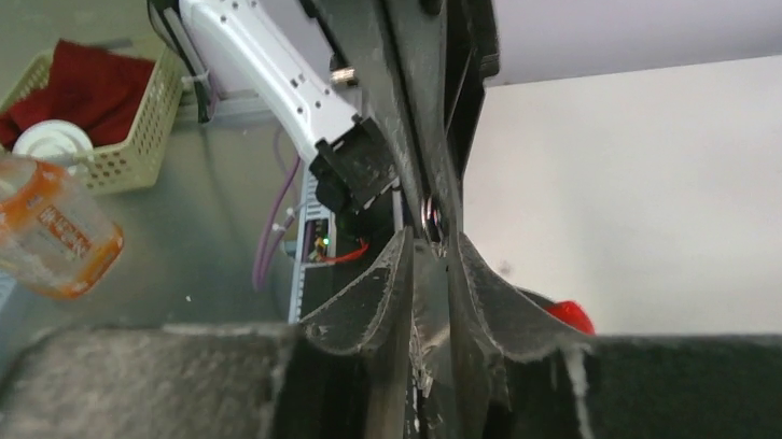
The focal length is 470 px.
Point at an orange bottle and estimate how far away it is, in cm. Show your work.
Pixel: (39, 226)
Edge pixels: (7, 271), (68, 172)
Size in the image = √((68 − 7)² + (271 − 172)²) = 116 px
True size ≈ 11.1 cm
Depth = focal length × true size ÷ size in the image = 470 × 11.1 ÷ 116 = 45.0 cm
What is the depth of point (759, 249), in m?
0.516
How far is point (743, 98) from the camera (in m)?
0.683
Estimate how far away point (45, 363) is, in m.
0.032
